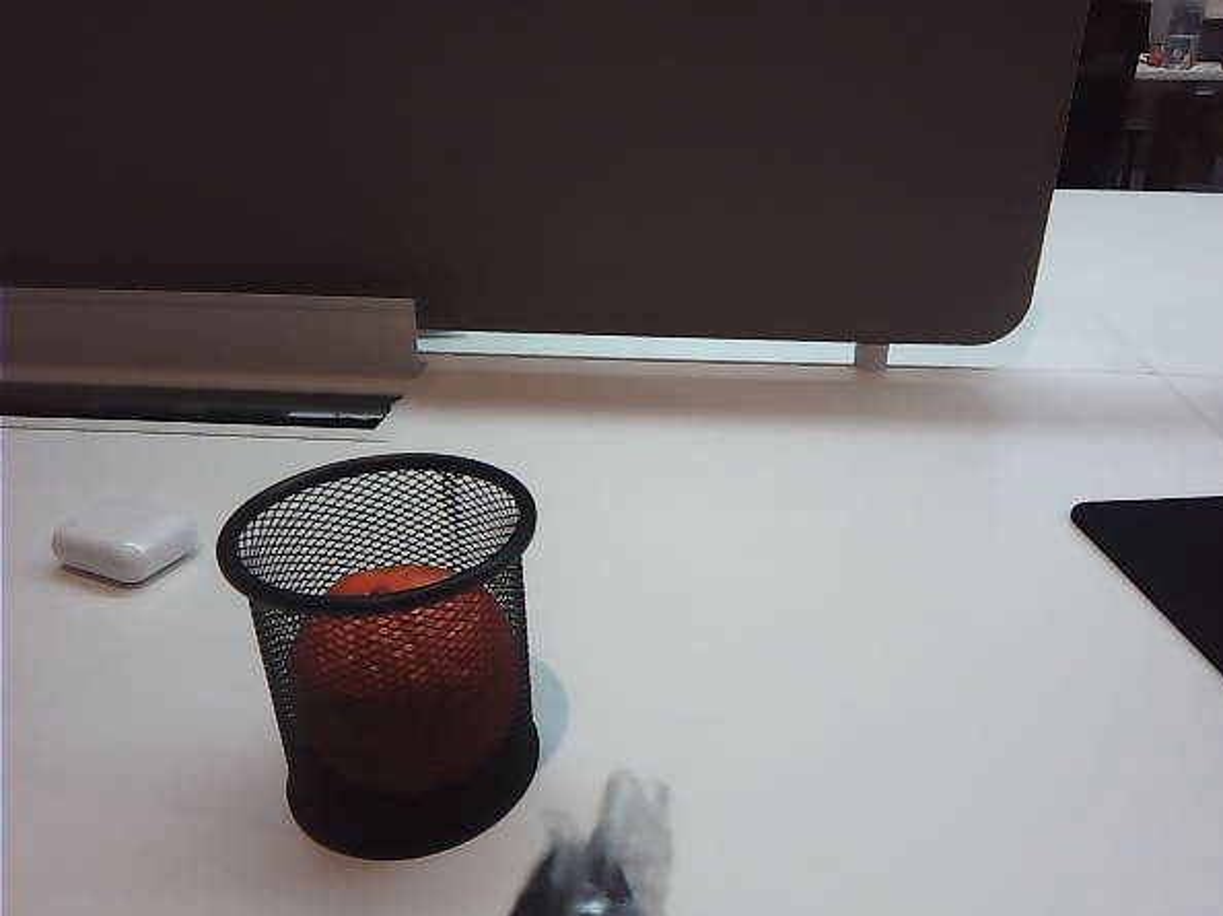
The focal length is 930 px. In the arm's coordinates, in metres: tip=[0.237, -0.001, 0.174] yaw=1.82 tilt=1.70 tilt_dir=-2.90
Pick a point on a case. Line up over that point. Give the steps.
Case: pixel (124, 544)
Spot straight below the gripper: below the image
Error right in the image ≈ -0.238 m
Error up in the image ≈ 0.295 m
Image right, in the arm's axes = (cos(yaw), sin(yaw)) = (cos(1.82), sin(1.82)) = (-0.247, 0.969)
Image up, in the arm's axes = (-sin(yaw), cos(yaw)) = (-0.969, -0.247)
Move = error right * image right + error up * image up = -0.238 * (-0.247, 0.969) + 0.295 * (-0.969, -0.247) = (-0.227, -0.303) m
New position = tip + move = (0.237, -0.001) + (-0.227, -0.303) = (0.010, -0.304) m
Distance to move = sqrt((-0.227)^2 + (-0.303)^2) = 0.379 m
Lined up before moving (within 0.02 m)? 0.379 >= 0.02, so no
